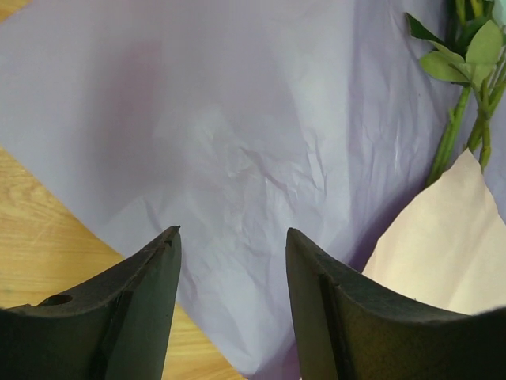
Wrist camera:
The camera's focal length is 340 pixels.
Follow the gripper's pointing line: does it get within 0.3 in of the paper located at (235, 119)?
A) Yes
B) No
B
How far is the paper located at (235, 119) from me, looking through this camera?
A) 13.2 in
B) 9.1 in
B
